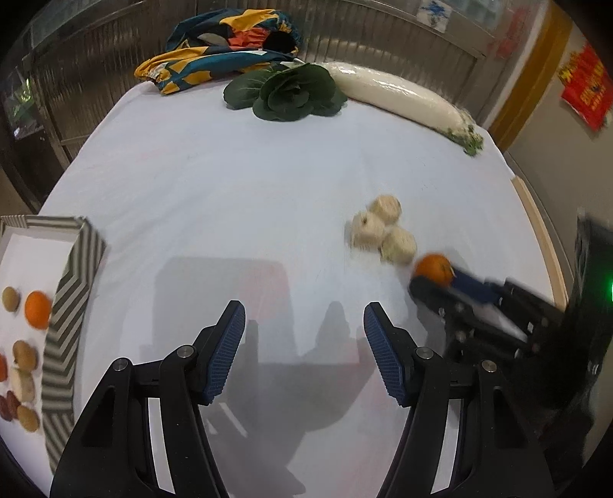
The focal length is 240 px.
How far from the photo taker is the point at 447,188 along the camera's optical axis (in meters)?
0.26

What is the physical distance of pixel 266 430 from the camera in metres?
0.11

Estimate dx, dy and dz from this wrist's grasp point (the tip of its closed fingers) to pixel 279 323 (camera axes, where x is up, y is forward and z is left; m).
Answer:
(-0.013, 0.017, 0.016)

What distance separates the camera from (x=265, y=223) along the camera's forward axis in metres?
0.18

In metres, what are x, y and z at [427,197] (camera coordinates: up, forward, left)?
(0.059, 0.237, -0.140)

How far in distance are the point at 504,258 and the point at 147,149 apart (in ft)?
1.48

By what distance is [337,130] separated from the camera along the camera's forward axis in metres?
0.27

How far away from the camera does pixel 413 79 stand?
44.4cm

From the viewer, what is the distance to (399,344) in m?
0.08

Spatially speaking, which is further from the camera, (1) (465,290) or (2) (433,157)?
(2) (433,157)

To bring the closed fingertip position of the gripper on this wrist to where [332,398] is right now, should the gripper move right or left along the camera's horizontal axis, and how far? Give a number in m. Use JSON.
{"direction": "right", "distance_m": 0.018}

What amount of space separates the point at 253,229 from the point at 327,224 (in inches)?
2.37

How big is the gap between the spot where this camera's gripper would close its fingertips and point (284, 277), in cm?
3.9

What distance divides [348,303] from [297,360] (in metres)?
0.05

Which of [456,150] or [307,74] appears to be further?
[456,150]

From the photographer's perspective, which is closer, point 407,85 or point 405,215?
point 405,215

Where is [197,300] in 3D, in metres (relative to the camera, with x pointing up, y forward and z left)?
(-0.033, 0.145, 0.071)

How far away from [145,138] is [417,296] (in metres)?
0.34

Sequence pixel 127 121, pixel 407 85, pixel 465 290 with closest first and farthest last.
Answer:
1. pixel 465 290
2. pixel 127 121
3. pixel 407 85

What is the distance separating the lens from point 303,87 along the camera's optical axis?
0.27 m

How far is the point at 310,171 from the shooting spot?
0.22m

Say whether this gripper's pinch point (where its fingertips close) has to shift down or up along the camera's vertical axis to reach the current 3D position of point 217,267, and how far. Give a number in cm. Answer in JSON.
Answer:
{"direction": "up", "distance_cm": 2.3}

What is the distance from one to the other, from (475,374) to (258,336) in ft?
0.40

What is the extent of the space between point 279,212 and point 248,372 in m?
0.12

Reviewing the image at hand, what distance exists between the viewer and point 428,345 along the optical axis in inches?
6.01

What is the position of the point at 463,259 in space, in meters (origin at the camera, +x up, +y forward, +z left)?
(-0.010, 0.202, -0.164)

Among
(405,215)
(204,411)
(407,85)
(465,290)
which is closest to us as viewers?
(204,411)
